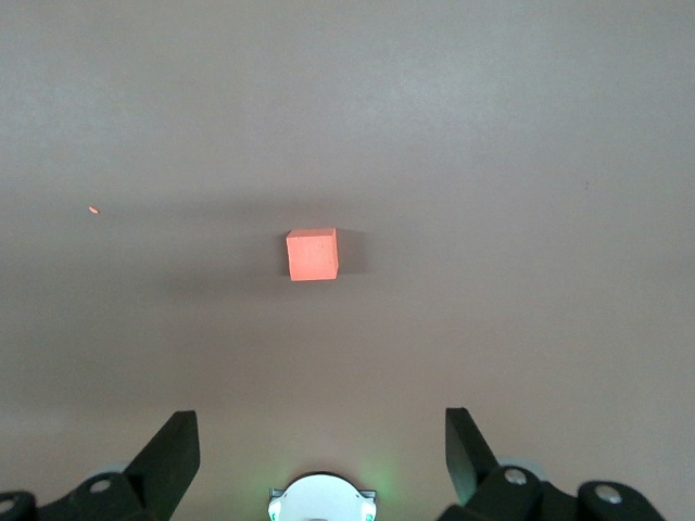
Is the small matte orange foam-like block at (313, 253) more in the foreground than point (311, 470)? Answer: yes
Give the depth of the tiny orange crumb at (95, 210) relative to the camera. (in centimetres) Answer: I'd estimate 60.6 centimetres.
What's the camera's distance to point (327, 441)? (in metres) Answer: That's 0.707 metres.
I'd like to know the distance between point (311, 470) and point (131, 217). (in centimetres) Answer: approx 50.8 centimetres
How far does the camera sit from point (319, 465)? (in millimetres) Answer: Depth: 721 millimetres.
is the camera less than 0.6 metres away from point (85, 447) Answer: no
